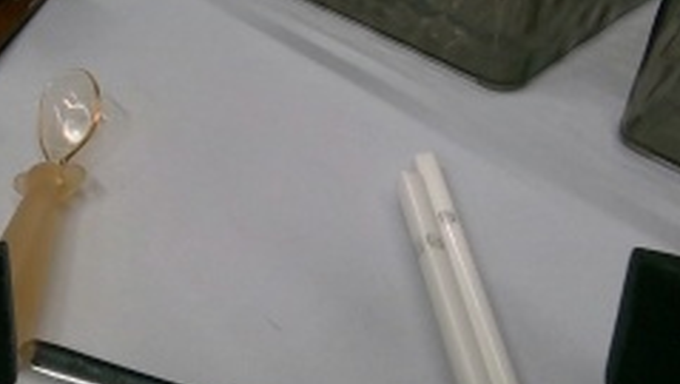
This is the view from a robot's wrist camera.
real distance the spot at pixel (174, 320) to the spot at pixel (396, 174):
0.09 metres.
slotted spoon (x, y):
Slotted spoon not found.
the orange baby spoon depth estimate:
0.20 metres.
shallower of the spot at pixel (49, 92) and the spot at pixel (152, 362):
The spot at pixel (152, 362).
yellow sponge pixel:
Not in the image.
